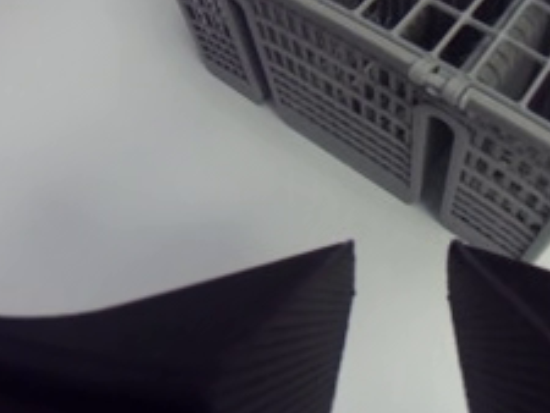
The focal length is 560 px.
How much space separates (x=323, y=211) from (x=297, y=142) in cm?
4.2

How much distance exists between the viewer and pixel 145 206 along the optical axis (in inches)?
11.55

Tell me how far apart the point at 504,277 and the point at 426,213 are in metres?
0.19

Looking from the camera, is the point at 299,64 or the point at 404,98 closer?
the point at 404,98

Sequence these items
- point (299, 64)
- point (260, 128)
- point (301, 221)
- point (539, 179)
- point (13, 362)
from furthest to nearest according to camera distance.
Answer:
point (260, 128)
point (301, 221)
point (299, 64)
point (539, 179)
point (13, 362)

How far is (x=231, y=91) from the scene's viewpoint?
31.1cm

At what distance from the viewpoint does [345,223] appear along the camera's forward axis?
0.879 feet

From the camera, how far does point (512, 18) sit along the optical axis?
0.15 m

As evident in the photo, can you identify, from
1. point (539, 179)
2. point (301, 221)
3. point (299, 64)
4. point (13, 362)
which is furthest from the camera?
point (301, 221)

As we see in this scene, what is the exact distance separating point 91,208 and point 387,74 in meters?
0.19

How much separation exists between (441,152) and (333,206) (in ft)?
0.24

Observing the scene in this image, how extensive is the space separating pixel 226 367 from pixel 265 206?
23.0cm

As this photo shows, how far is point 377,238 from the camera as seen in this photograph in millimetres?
262

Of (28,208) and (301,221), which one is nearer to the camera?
(301,221)

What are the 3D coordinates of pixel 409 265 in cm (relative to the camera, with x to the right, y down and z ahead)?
(6.2, 2.8, 25.4)

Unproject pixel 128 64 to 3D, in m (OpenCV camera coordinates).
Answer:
(-0.095, -0.084, 0.334)

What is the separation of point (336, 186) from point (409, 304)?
0.227ft

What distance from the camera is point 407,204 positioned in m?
0.27

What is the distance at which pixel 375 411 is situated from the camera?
23.2 cm

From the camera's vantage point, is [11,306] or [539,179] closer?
[539,179]

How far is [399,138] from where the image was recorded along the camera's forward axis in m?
0.21

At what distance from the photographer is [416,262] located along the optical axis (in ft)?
0.83

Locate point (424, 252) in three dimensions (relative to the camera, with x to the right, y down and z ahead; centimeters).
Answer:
(6.9, 2.3, 25.4)
